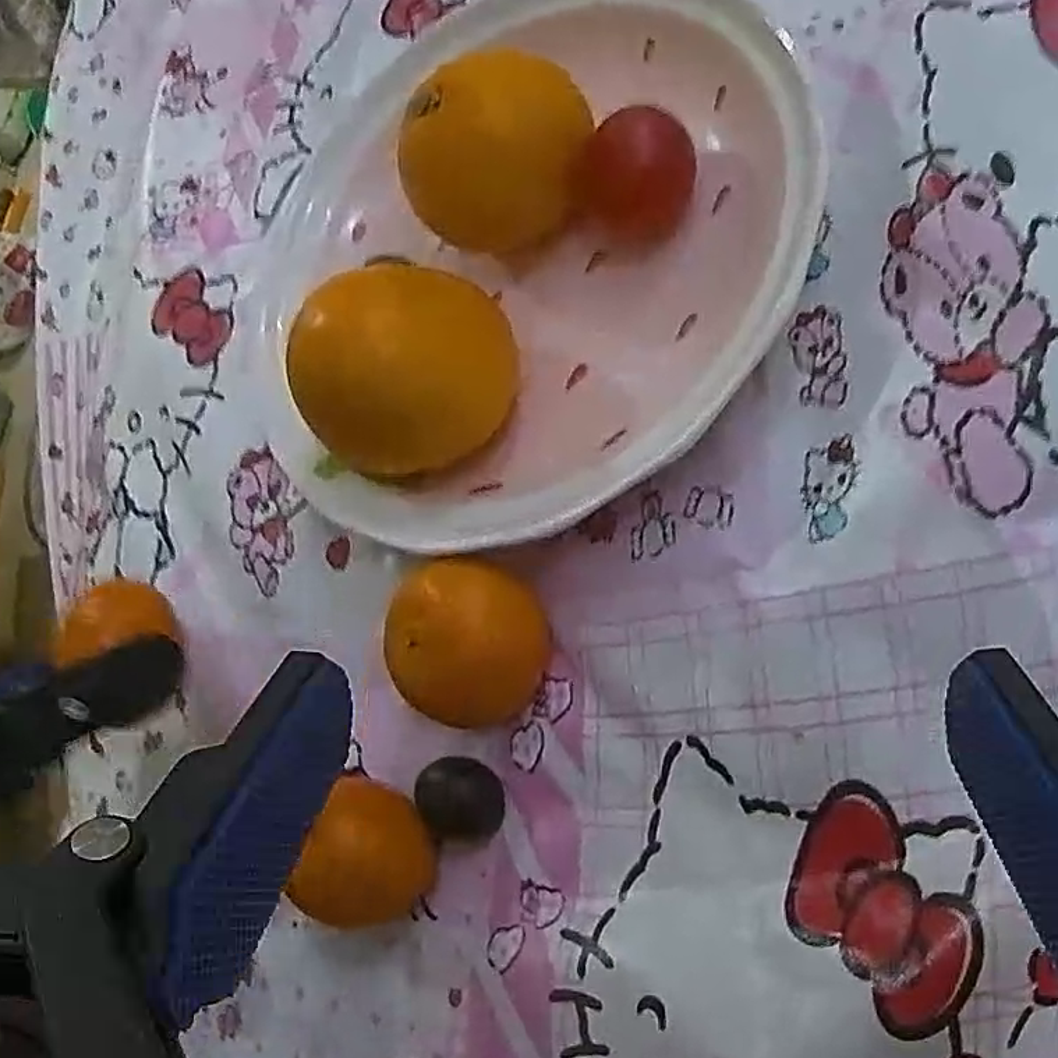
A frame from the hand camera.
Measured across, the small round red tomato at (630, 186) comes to three centimetres.
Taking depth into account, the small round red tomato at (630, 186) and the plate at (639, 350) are five centimetres apart.
